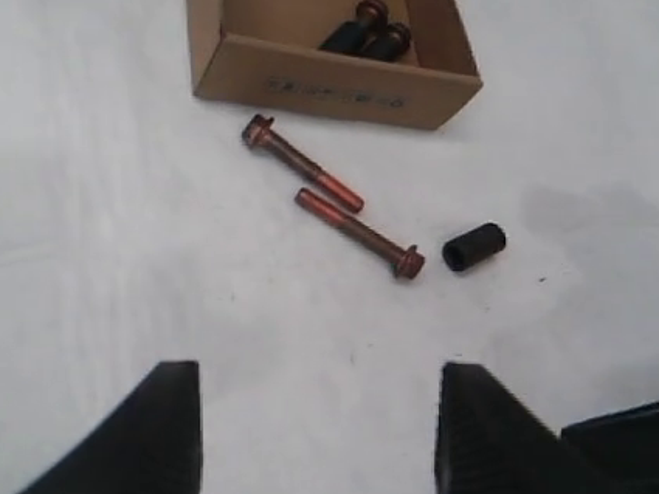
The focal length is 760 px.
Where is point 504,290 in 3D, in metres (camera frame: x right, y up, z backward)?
(0.098, -0.024, -0.430)

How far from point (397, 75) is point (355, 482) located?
0.648 ft

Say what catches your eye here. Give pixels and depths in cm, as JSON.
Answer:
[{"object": "black sleeve", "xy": [472, 247], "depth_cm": 41.0}, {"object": "cardboard box", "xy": [329, 101], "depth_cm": 40.5}, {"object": "white cover", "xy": [5, 183], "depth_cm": 33.4}]

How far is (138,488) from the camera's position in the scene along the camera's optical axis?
85 millimetres

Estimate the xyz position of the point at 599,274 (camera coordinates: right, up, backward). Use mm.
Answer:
(162, -16, -466)

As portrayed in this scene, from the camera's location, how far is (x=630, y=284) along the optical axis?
0.473m

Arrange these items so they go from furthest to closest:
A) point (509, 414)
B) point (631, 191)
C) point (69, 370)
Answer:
point (631, 191) > point (69, 370) > point (509, 414)

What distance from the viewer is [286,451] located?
1.120 feet

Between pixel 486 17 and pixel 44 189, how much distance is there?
0.323 metres

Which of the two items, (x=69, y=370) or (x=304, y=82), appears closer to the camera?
(x=69, y=370)

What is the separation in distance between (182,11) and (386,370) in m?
0.220

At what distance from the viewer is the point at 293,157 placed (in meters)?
0.386

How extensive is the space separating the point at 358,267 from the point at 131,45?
0.164 meters

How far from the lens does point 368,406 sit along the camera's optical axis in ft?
1.203

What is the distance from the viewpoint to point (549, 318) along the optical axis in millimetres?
436

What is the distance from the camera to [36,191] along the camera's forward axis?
1.110 ft

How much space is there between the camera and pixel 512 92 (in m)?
0.500

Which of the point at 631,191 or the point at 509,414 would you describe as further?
the point at 631,191
